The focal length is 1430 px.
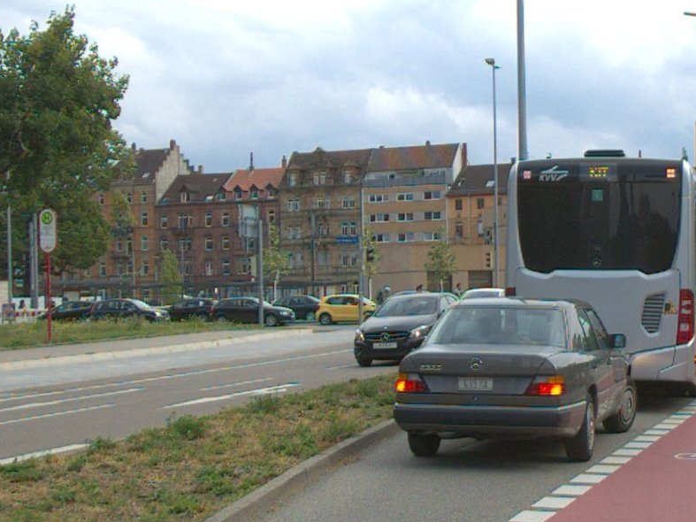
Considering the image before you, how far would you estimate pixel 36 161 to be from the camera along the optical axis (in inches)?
1834

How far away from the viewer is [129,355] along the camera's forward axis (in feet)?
126

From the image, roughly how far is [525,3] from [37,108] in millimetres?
21157

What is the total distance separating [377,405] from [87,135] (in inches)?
1139

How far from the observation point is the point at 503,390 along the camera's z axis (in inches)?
479

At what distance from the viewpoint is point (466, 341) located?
43.1 feet

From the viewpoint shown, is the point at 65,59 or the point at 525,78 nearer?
the point at 525,78

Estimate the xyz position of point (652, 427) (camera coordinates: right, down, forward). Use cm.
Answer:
(346, 182, 1601)

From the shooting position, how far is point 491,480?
11649 mm

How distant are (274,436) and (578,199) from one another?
600 centimetres

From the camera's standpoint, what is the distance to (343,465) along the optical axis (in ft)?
41.1

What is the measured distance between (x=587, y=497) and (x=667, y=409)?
841 centimetres

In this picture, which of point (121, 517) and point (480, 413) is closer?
point (121, 517)

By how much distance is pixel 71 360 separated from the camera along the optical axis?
35815 mm

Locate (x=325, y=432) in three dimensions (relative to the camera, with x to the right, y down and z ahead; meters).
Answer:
(-0.22, 1.68, 14.82)

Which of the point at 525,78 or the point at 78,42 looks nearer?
the point at 525,78

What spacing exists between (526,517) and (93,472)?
148 inches

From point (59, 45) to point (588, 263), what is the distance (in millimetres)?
30187

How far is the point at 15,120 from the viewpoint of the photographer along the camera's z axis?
44352mm

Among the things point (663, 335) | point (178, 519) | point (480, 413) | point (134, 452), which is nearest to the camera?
point (178, 519)

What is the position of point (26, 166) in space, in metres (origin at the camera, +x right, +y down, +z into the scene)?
(-9.97, -2.81, 46.33)

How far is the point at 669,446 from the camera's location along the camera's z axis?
1410 cm

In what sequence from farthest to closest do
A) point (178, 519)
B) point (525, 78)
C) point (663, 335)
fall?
point (525, 78)
point (663, 335)
point (178, 519)
